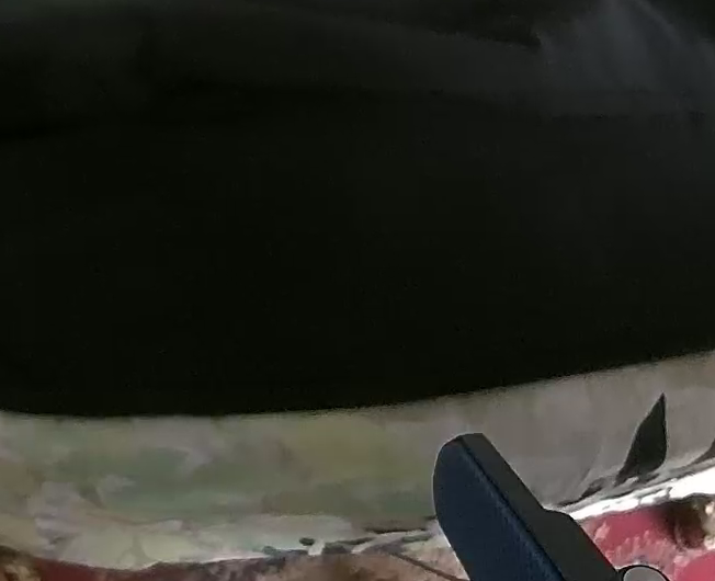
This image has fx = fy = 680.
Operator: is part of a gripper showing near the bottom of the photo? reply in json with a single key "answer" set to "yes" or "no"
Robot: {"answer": "yes"}
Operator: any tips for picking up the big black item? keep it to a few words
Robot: pinch an edge and lift gently
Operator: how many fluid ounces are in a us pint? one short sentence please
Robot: a us pint has 16 us fluid ounces.
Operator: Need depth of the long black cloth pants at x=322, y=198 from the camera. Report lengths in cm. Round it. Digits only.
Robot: 37
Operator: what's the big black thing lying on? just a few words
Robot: a multicoloured patterned cloth
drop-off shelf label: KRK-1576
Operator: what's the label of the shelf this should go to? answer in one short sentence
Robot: it should go to the shelf labelled KRK-1576.
